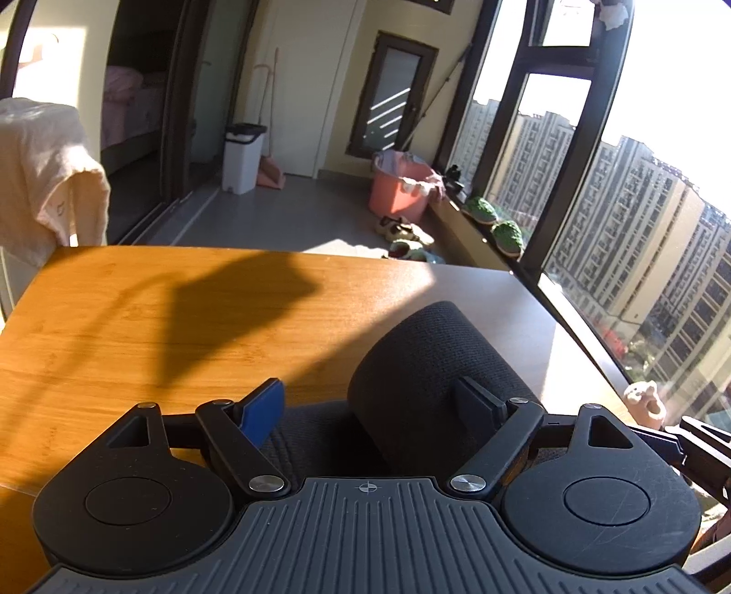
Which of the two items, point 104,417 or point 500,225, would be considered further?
point 500,225

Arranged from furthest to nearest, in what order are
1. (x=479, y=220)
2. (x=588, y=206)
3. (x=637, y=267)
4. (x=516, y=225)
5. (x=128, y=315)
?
(x=479, y=220)
(x=516, y=225)
(x=588, y=206)
(x=637, y=267)
(x=128, y=315)

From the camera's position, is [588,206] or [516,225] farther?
[516,225]

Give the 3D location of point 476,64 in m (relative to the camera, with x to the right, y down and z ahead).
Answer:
(0.762, -1.641, 1.843)

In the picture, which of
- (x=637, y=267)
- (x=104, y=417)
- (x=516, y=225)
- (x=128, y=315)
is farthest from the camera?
(x=516, y=225)

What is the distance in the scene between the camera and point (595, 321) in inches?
40.94

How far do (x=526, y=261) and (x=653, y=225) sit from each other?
1.922 feet

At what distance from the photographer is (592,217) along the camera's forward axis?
3.430 ft

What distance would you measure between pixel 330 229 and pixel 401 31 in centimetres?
152.9

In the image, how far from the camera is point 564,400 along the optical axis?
0.899 ft

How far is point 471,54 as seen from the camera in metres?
1.847

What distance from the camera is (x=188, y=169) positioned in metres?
1.400

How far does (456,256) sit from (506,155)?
635mm

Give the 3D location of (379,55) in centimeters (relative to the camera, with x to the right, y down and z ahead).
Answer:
(8.9, -167.6, 187.8)

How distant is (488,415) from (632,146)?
50.81 inches

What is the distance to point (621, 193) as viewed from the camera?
912mm

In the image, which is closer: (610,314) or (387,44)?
(610,314)

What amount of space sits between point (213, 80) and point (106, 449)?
7.444 ft

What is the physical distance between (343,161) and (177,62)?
1.458m

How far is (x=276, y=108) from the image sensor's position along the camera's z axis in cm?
193.6

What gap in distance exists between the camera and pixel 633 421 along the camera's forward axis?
26.8 cm

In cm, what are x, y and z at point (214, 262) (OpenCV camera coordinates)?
(-14.8, -3.8, 30.7)

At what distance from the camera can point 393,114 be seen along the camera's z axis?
2.157 m
